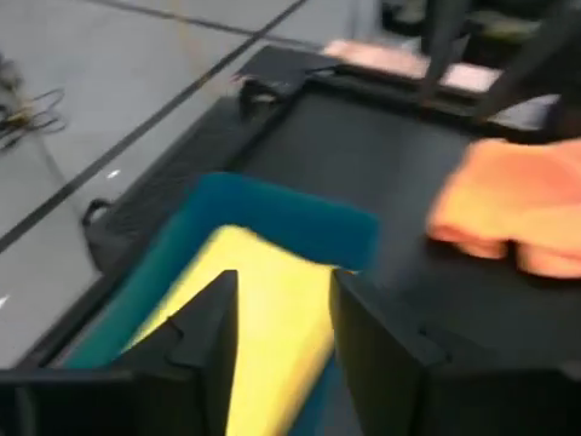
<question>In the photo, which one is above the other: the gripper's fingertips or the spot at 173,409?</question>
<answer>In the photo, the gripper's fingertips are above the spot at 173,409.</answer>
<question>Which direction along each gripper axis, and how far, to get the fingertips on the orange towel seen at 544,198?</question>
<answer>The gripper should go 29.3 cm right, 5.8 cm down and 29.1 cm forward.</answer>
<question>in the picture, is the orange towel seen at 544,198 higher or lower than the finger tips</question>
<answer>In the picture, the orange towel seen at 544,198 appears higher than the finger tips.</answer>
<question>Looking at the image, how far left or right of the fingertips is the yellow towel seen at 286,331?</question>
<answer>Best guess: 2.2 cm right.</answer>
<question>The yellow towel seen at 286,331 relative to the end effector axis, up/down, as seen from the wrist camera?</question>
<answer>About 15.8 cm down.</answer>
